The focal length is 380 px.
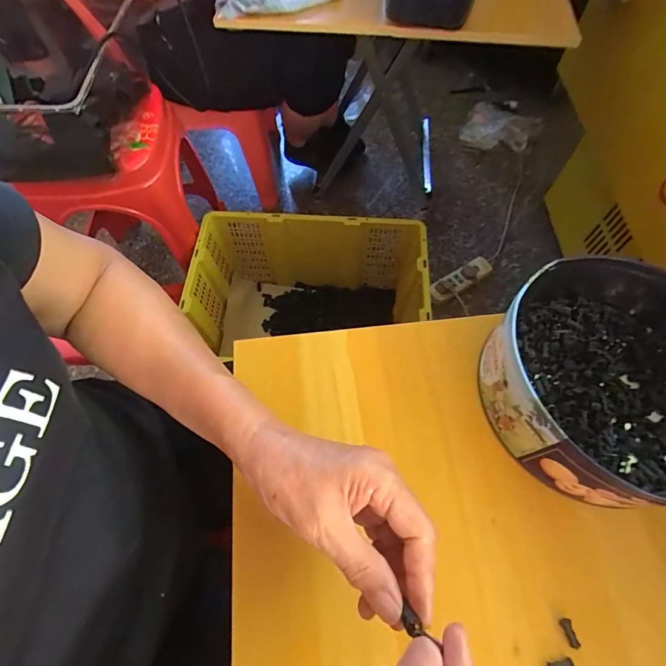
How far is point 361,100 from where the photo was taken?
1.20 m

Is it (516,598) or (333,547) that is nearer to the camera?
(333,547)

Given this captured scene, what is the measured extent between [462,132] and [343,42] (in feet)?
2.40

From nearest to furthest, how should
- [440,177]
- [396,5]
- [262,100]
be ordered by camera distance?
[396,5] < [262,100] < [440,177]

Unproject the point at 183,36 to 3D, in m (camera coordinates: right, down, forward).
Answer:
(-0.285, -0.564, 0.726)

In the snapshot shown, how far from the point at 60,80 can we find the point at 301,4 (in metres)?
1.16

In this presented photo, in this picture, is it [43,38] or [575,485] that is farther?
[43,38]

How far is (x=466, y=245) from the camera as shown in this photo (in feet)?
3.49

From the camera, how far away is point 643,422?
32.5cm

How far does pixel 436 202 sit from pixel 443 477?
946 millimetres

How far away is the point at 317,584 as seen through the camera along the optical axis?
300 millimetres

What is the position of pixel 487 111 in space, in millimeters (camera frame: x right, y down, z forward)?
(506, -727, 1254)

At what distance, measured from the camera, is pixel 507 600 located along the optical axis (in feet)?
0.92

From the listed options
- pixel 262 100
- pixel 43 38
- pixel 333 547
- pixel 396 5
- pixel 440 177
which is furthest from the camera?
pixel 43 38

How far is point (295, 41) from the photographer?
0.66m

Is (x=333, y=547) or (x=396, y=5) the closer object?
(x=333, y=547)

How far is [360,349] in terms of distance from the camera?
35.9 centimetres

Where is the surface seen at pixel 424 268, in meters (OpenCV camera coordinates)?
(0.181, -0.127, 0.754)

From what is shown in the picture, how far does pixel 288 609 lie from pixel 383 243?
719 millimetres

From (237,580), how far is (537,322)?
0.34 meters

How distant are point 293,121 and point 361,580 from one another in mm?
1023

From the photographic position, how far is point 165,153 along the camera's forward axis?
27.91 inches

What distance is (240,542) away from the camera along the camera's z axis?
0.31m
